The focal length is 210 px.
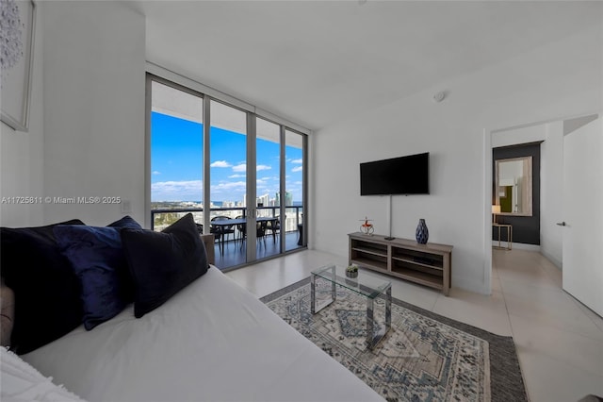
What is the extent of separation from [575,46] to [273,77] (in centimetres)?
308

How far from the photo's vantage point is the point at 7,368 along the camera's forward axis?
0.44 meters

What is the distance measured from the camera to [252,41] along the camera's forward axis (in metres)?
2.12

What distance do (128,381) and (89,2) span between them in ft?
8.49

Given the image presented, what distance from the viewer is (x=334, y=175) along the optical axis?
166 inches

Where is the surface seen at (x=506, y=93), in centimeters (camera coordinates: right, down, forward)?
(233, -122, 235)

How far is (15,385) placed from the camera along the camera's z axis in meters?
0.41

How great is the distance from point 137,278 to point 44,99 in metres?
1.52

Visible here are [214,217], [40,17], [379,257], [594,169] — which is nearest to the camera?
[40,17]

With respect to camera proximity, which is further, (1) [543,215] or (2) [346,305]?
(1) [543,215]

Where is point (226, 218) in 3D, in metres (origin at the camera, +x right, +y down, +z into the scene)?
(-1.55, 0.36, 4.27)

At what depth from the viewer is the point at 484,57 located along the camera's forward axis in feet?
7.52

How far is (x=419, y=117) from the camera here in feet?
9.96

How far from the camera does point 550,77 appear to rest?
6.89 feet

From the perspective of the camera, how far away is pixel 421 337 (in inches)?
65.8

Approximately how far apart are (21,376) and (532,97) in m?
3.83

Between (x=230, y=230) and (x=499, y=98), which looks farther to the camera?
(x=230, y=230)

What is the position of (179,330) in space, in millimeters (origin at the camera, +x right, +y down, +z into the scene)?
(-491, 521, 830)

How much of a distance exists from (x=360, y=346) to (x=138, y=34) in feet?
10.6

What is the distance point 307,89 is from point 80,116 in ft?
8.08

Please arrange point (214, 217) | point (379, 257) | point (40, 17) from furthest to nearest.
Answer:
point (214, 217) > point (379, 257) > point (40, 17)

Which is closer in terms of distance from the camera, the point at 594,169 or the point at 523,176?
the point at 594,169

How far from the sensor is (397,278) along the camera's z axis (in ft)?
9.52
